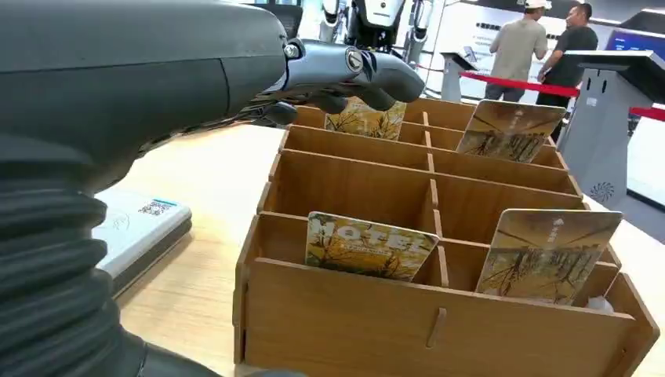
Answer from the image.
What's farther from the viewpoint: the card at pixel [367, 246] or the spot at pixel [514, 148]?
The spot at pixel [514, 148].
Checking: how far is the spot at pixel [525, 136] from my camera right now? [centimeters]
Approx. 18.0 centimeters.
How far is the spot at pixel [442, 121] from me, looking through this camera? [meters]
Approx. 0.219 meters.
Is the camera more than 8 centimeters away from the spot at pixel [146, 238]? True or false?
True.
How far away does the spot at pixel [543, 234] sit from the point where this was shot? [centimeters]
Approx. 13.1 centimeters.
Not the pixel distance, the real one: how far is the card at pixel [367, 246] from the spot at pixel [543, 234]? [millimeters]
Approx. 70 millimeters.
